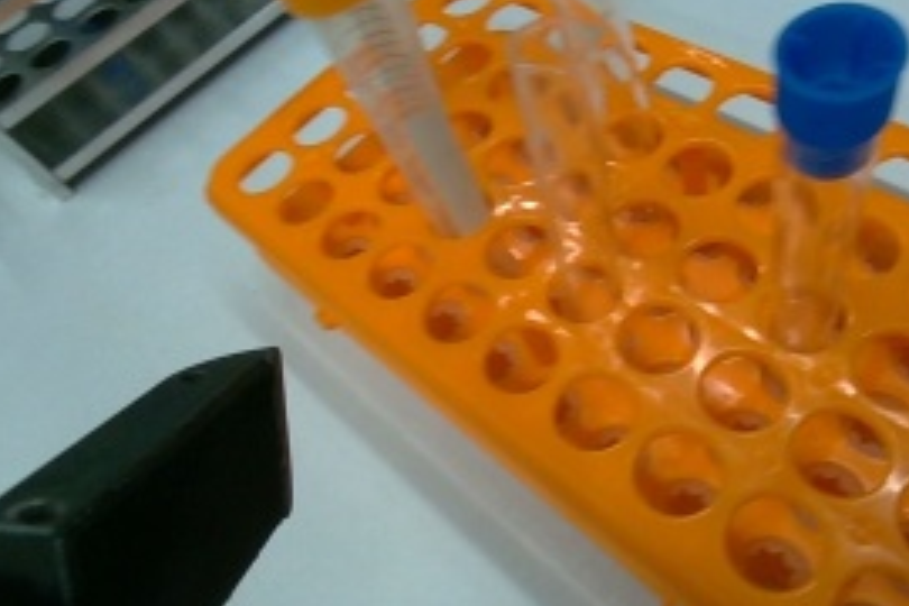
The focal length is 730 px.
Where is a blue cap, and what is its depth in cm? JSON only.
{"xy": [843, 45], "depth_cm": 9.4}
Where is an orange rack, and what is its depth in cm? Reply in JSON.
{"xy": [769, 473], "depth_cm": 14.3}
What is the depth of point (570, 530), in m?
0.194
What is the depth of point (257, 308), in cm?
25.9
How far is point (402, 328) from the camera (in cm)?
18.0
